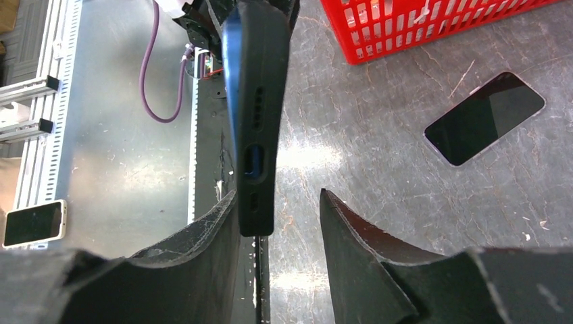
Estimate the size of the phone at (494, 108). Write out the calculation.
Actual span: about 14.6 cm
Endpoints: (437, 149), (528, 86)
Span in pixels = sqrt((528 - 437)^2 + (149 - 86)^2) = 111 px
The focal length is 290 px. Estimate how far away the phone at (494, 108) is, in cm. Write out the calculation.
Depth = focal length * actual span / span in pixels = 290 * 14.6 / 111 = 38.1 cm
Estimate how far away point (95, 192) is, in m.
0.591
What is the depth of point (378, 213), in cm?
42.5
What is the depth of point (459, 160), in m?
0.400
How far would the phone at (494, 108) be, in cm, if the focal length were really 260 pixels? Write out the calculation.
Depth = focal length * actual span / span in pixels = 260 * 14.6 / 111 = 34.2 cm
